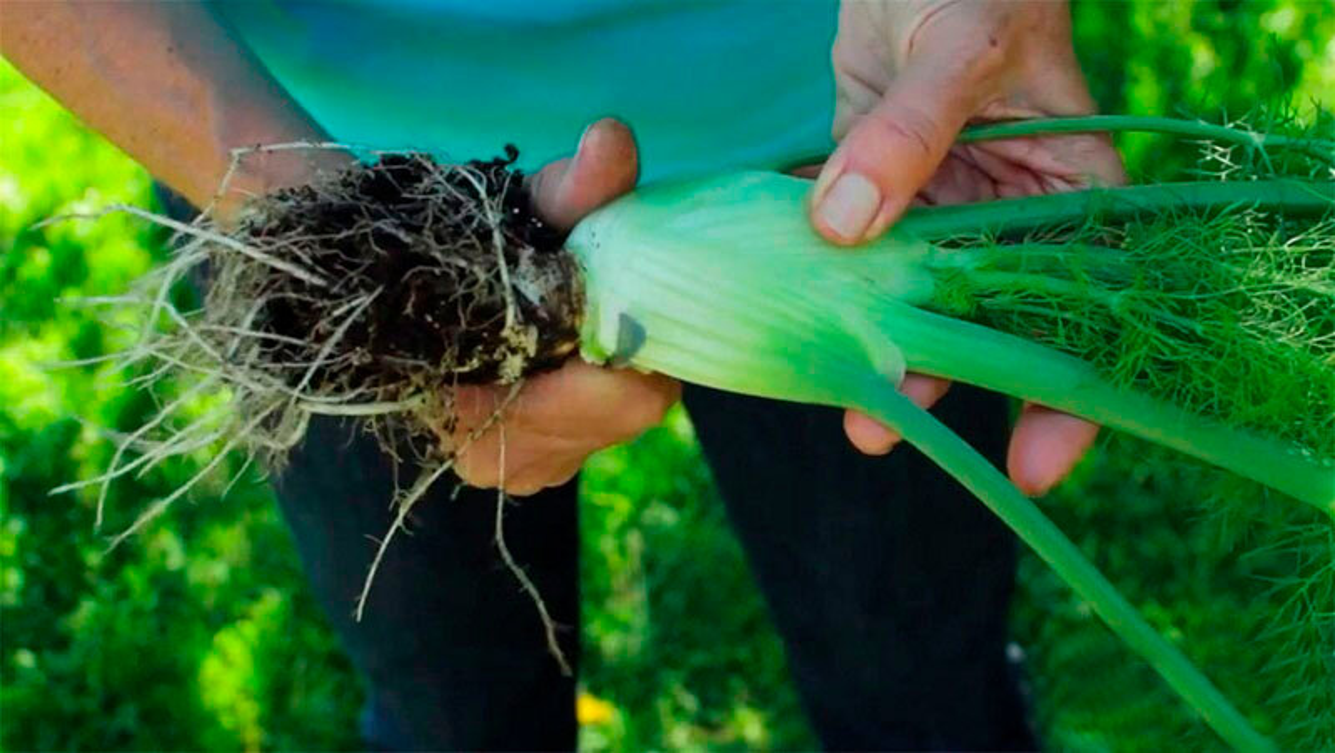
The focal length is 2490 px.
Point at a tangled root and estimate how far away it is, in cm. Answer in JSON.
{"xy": [352, 316], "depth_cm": 63.8}
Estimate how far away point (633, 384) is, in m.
0.684
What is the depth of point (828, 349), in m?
0.665
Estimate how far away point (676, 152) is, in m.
0.754
